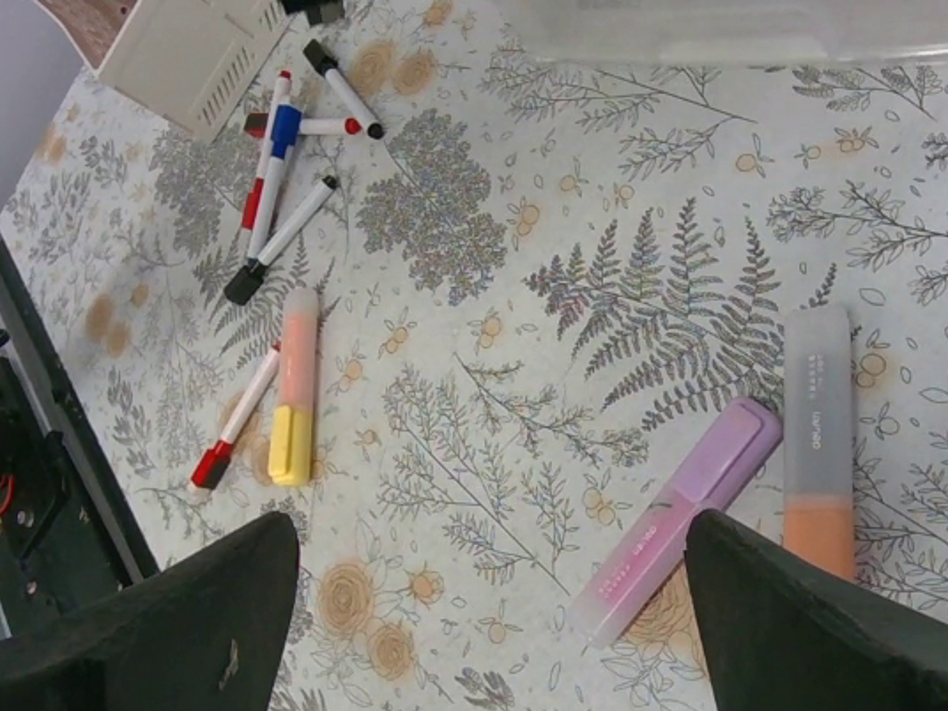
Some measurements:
Which sideways error, right or left from the camera's view, does the purple highlighter at (x=720, y=467) have when the gripper is the reference?
A. left
B. right
B.
With the camera's rightward direction counted as positive, is the sideways correction the gripper needs to line up with the yellow cap at (x=292, y=420) positive or negative?
A. negative
B. positive
A.
In a mirror-image copy of this photo, is the purple highlighter at (x=720, y=467) to the left or right of the yellow cap at (x=292, y=420)?
A. left
B. right
A.
Suppose a depth-based mist overlay is applied to the picture. Which of the yellow cap at (x=292, y=420) or the purple highlighter at (x=720, y=467) would be hidden more by the mist?
A. the yellow cap
B. the purple highlighter
A.
